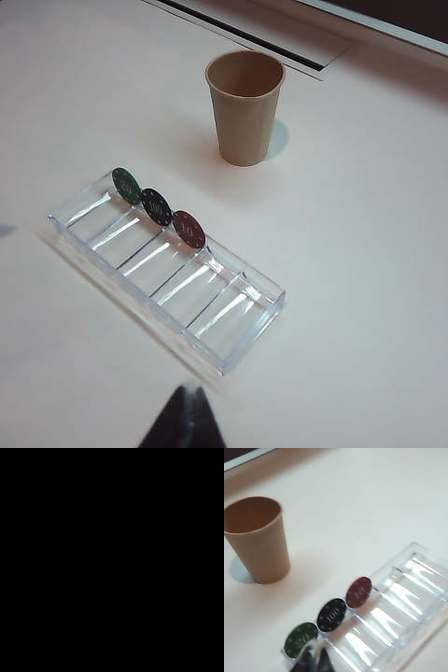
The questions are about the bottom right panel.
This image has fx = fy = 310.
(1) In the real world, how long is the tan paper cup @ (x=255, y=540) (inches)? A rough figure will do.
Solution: Maybe 4 inches.
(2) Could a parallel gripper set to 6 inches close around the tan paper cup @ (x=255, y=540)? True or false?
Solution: true
